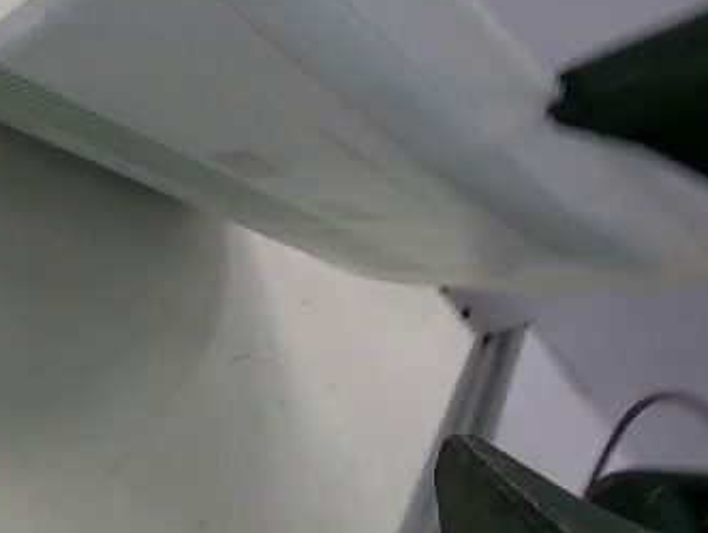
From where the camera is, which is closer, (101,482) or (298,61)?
(298,61)

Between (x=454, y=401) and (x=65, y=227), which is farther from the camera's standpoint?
(x=454, y=401)

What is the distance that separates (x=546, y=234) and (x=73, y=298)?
22.2 cm

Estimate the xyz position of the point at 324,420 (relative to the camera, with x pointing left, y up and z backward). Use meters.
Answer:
(0.017, -0.087, -0.474)

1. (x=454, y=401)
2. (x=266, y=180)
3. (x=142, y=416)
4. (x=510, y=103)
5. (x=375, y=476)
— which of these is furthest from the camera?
(x=454, y=401)

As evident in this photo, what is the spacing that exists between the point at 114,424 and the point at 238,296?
129 millimetres

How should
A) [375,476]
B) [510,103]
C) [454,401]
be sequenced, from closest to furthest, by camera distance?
[510,103]
[375,476]
[454,401]

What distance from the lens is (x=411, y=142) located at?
0.241 m

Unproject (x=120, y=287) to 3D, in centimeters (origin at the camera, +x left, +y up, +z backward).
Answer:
(11.8, -1.0, -41.6)

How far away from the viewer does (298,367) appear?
483 millimetres

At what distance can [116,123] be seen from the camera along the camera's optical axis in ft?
0.866

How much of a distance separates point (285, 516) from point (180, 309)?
12.1cm

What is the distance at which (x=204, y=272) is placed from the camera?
0.468 meters

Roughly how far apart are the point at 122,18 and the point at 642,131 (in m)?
0.134

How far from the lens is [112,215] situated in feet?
1.438

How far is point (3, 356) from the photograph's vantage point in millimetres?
344

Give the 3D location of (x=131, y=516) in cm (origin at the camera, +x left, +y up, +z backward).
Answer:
(9.6, -10.8, -34.8)

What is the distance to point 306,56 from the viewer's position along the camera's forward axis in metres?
0.208

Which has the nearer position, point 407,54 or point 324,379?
point 407,54

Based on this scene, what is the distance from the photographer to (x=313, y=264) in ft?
1.797

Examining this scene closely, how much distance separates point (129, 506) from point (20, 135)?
200 millimetres

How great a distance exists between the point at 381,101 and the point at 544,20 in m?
0.450

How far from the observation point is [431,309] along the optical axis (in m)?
0.624
